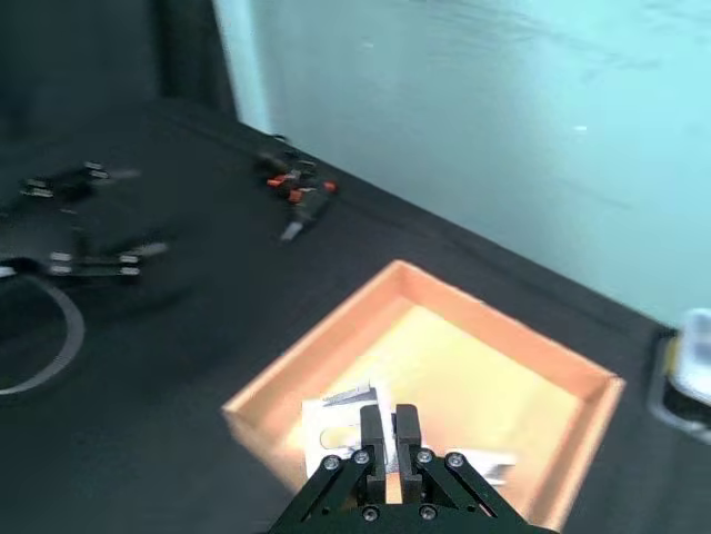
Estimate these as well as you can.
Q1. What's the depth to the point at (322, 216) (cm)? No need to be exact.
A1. The depth is 52 centimeters.

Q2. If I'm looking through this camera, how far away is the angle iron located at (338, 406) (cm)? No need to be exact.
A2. Roughly 17 centimeters from the viewpoint.

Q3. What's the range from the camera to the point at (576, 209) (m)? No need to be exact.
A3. I'd say 0.69 meters.

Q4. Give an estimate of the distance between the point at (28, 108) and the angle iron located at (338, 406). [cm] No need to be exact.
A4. Close to 81 centimeters.

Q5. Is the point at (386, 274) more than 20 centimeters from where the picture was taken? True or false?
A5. True.

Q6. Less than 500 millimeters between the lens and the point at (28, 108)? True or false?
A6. False.

